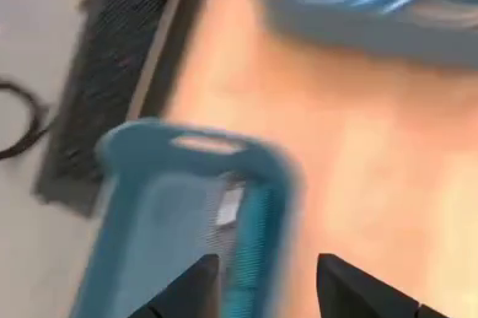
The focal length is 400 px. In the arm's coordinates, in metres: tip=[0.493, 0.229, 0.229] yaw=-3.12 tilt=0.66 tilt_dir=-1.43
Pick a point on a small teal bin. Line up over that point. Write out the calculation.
Small teal bin: pixel (342, 26)
Where the gripper would land: (267, 302)
Offset right in the image ≈ 0.069 m
Offset up in the image ≈ 0.221 m
Image right, in the arm's axes = (cos(yaw), sin(yaw)) = (cos(-3.12), sin(-3.12)) = (-1.000, -0.022)
Image up, in the arm's axes = (-sin(yaw), cos(yaw)) = (0.022, -1.000)
Move = offset right * image right + offset up * image up = 0.069 * (-1.000, -0.022) + 0.221 * (0.022, -1.000) = (-0.064, -0.223) m
Goal = tip + move = (0.493, 0.229) + (-0.064, -0.223) = (0.429, 0.006) m
Length of the move = sqrt((-0.064)^2 + (-0.223)^2) = 0.232 m
Lined up before moving (within 0.02 m)? 0.232 >= 0.02, so no
